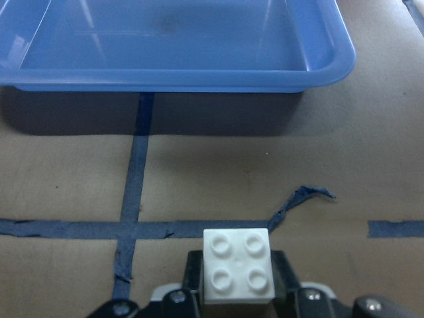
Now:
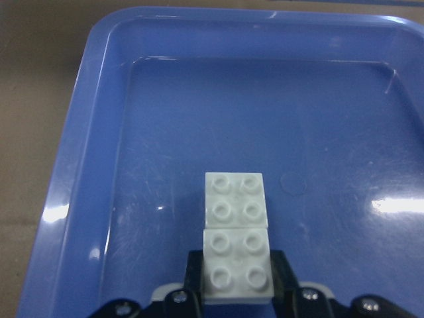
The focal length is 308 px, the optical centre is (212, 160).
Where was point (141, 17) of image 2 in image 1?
out of view
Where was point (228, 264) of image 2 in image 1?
moved
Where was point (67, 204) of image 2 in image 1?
out of view
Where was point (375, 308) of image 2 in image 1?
on the gripper
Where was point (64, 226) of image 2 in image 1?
out of view
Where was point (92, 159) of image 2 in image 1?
out of view
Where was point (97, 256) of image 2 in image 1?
out of view
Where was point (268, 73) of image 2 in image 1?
out of view
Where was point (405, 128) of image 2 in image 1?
out of view
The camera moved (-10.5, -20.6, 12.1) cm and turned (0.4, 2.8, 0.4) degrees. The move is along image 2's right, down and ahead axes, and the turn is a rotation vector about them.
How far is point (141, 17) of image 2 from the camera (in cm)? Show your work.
Same point in image 1: out of view, so can't triangulate
Depth by eye: about 22.3 cm
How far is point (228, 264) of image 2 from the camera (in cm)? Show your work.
Same point in image 1: it moved, so can't triangulate
Depth by eye: about 14.1 cm
